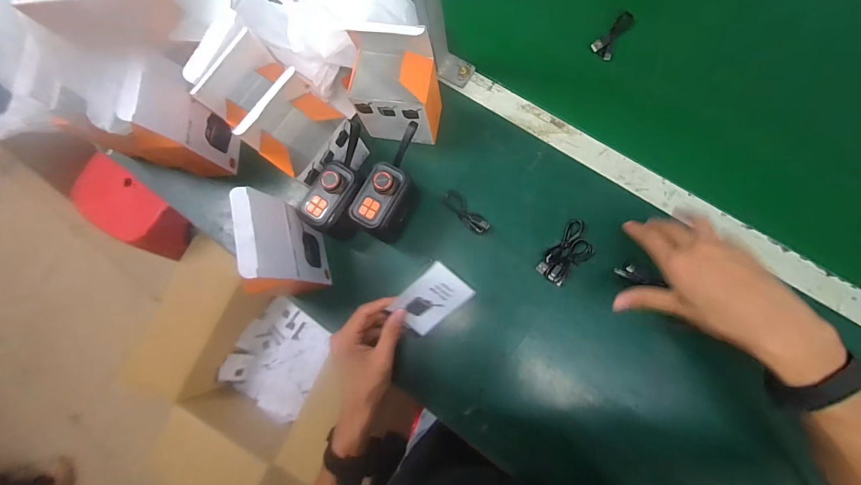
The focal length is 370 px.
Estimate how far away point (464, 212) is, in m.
0.510
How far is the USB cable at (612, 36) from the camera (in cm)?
54.2
